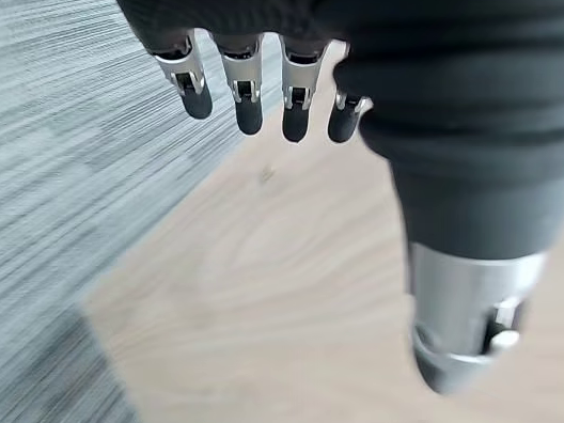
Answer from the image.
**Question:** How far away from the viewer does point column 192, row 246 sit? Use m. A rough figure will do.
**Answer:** About 0.30 meters

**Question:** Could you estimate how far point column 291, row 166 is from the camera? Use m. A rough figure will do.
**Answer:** About 0.20 meters

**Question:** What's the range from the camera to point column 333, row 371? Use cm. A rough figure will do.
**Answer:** About 23 centimeters

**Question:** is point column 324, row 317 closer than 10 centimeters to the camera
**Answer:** Nope

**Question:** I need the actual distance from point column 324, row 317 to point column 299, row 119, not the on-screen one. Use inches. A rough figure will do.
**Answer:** About 5 inches

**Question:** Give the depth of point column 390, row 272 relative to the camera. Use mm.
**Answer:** About 177 millimeters

